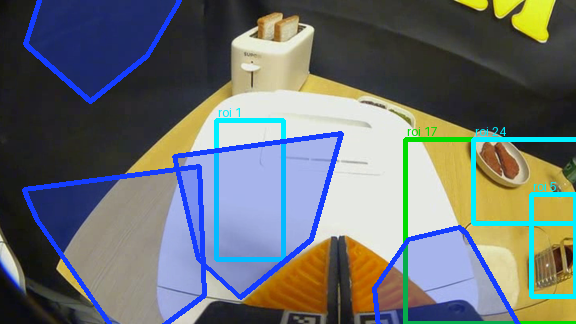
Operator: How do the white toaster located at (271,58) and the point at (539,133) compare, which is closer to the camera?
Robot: The white toaster located at (271,58).
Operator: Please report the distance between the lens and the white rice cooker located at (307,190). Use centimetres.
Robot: 19.1 centimetres.
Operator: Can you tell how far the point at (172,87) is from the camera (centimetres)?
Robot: 73.5 centimetres.
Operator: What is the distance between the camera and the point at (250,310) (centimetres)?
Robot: 8.1 centimetres.
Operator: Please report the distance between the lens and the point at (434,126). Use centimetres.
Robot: 54.6 centimetres.
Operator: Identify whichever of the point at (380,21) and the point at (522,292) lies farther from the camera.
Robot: The point at (380,21).
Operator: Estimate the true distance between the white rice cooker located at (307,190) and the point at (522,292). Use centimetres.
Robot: 43.6 centimetres.
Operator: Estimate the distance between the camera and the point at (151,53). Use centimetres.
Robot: 59.4 centimetres.
